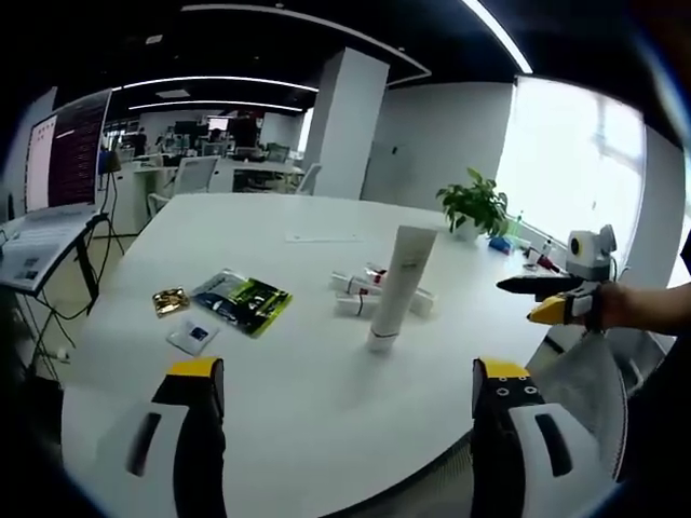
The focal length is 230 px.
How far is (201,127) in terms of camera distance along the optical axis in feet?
13.49

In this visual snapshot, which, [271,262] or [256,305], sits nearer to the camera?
[256,305]

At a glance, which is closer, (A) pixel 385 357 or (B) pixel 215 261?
(A) pixel 385 357

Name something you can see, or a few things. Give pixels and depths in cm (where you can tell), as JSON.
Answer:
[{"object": "round white table", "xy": [269, 421], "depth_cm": 18.7}, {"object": "tall white tube", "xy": [400, 286], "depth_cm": 27.0}, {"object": "small gold packet", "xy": [170, 301], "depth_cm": 28.9}, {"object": "small white packet", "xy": [194, 334], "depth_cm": 25.6}, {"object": "monitor", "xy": [65, 151]}, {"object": "potted plant", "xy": [476, 205], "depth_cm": 92.7}]

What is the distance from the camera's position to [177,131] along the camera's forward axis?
12.472ft

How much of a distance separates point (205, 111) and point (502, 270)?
24.980 feet

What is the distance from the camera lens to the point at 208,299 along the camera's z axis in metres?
0.32

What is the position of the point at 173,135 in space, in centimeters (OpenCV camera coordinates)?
(-443.0, -310.6, 379.7)

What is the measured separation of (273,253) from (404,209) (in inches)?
41.87

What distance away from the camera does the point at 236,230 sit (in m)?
0.60

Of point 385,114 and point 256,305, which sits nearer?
point 256,305

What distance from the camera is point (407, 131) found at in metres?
3.23

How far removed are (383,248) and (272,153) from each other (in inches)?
137.74

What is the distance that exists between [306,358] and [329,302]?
137 millimetres

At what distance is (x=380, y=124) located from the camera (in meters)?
3.79

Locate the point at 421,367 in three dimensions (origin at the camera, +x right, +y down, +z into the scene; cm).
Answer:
(10.6, 16.0, 30.0)

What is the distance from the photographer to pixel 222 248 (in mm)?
493

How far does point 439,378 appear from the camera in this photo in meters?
0.28
